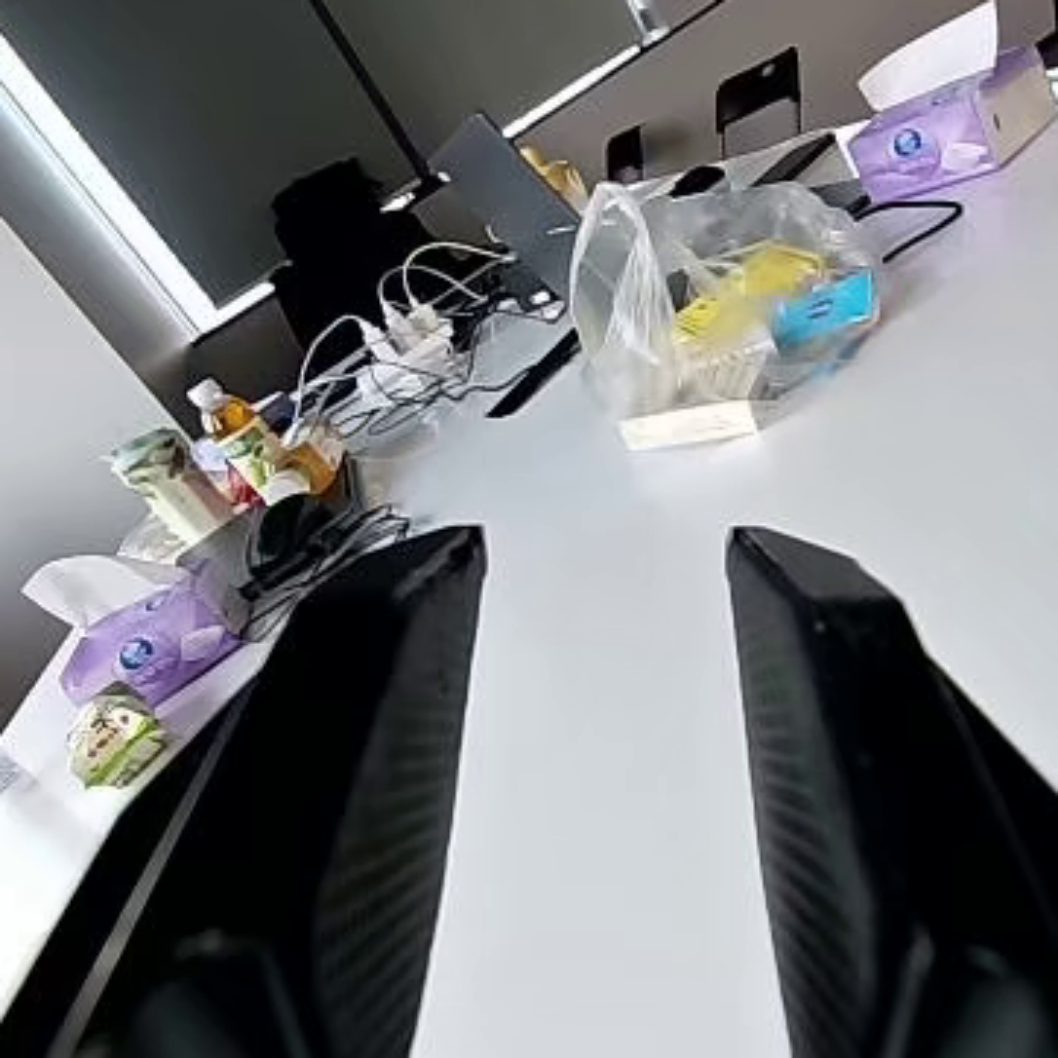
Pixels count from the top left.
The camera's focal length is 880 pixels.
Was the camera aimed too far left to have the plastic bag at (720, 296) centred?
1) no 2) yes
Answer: 2) yes
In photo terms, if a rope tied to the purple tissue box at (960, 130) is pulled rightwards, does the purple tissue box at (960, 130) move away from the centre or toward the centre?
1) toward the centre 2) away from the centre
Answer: 2) away from the centre
